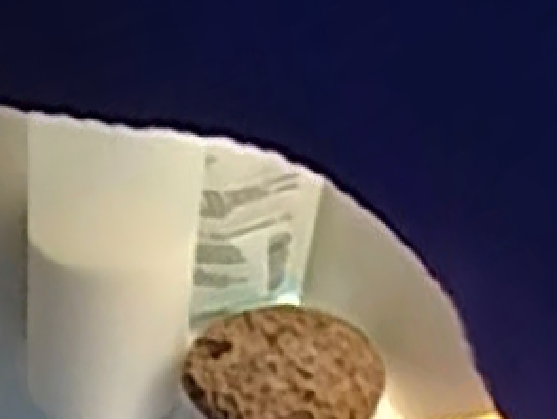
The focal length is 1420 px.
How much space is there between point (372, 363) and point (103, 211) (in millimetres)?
114

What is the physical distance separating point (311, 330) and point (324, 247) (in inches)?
2.90

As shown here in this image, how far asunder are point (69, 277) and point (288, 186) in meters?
0.103

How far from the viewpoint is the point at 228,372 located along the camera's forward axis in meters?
0.491

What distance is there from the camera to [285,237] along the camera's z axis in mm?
571

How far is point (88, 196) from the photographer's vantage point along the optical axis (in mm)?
484

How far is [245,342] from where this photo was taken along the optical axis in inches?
19.98

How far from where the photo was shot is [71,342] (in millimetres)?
512

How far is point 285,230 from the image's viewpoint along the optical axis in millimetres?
569

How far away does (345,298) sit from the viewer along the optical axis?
1.981 feet

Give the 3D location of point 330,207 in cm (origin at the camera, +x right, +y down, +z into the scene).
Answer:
(2.1, -0.1, 57.3)

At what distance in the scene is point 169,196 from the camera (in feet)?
1.583

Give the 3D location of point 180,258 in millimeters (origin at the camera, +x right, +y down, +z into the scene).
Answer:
(-34, 17, 499)

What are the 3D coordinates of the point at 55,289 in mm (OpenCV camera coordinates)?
(-79, 28, 504)

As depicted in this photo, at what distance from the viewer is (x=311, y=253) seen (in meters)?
0.582
